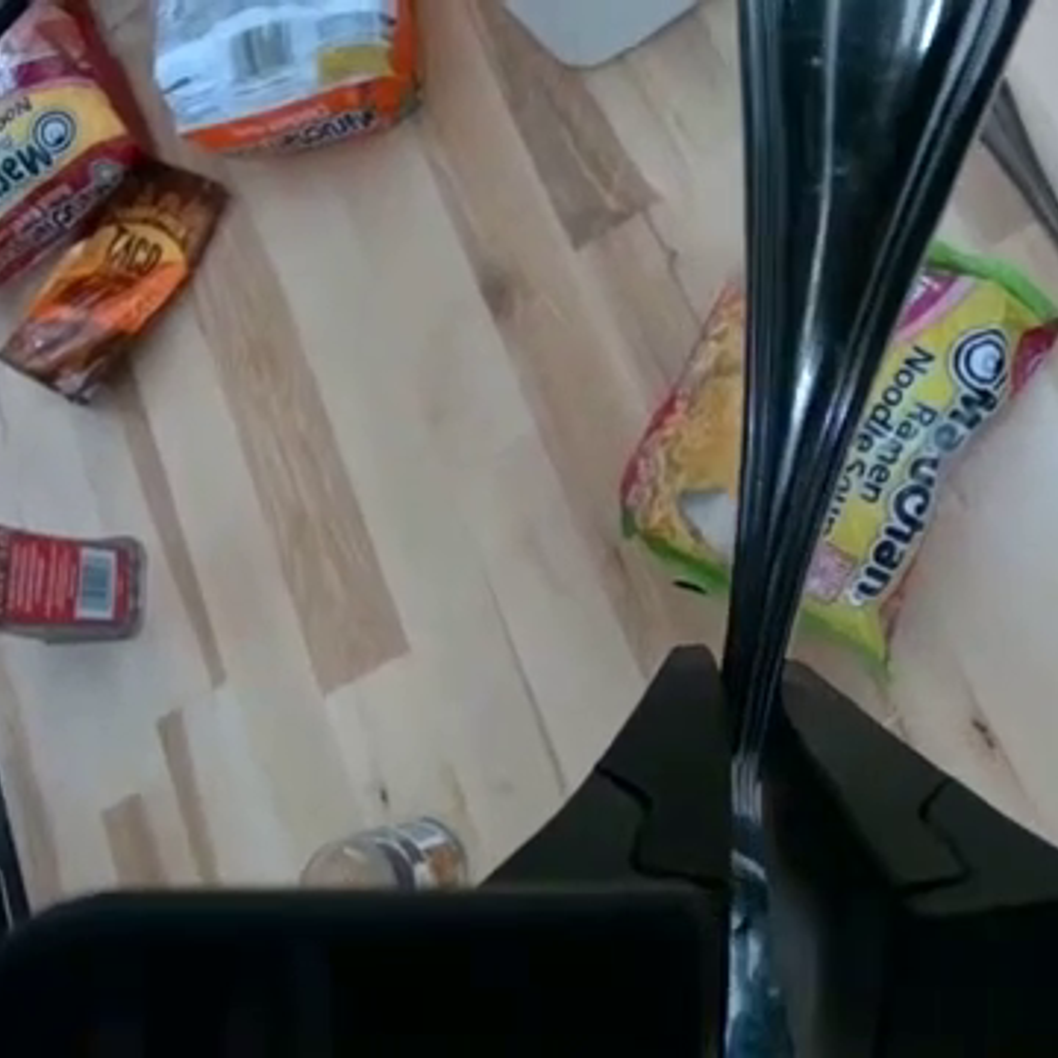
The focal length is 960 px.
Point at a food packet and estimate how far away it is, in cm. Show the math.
Location: (119, 277)
Opposite edges: (37, 377), (197, 178)
Size in the image = sqrt((197 - 37)^2 + (377 - 178)^2) = 255 px
Real size: about 11.9 cm
Distance from the camera = focal length * real size / size in the image = 960 * 11.9 / 255 = 44.8 cm
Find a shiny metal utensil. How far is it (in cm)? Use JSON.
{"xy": [871, 72], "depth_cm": 7.4}
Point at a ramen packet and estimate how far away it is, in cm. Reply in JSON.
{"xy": [22, 148], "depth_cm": 44.3}
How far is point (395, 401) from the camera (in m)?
0.408
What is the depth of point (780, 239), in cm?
8.0
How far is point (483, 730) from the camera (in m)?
0.376
